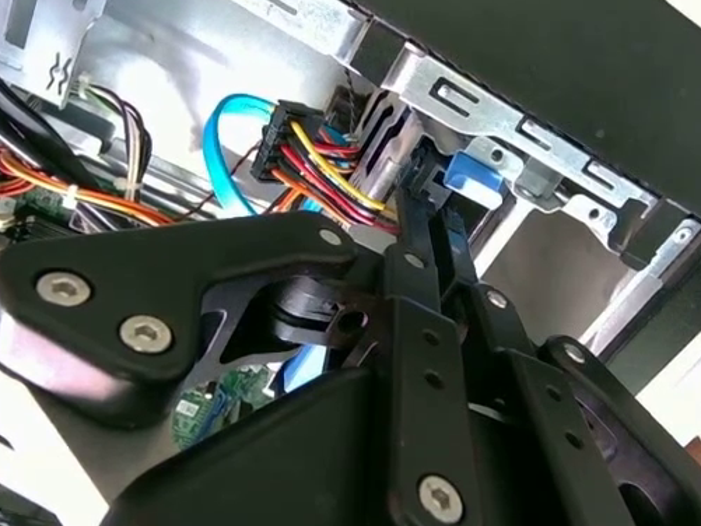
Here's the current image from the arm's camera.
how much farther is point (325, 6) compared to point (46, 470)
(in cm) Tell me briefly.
The range offset of point (325, 6) beyond point (46, 470) is 5.1 cm.
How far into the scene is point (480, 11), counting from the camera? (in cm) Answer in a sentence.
The distance between the camera and point (480, 11) comes out to 11.9 cm.
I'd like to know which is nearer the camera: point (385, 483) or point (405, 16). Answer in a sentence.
Between point (385, 483) and point (405, 16), the one closer to the camera is point (385, 483).
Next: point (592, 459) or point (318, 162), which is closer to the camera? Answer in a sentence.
Measured from the camera, the closer of point (592, 459) and point (318, 162) is point (592, 459).
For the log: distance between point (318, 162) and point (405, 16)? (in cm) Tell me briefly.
Between point (318, 162) and point (405, 16), the distance is 4.9 cm.
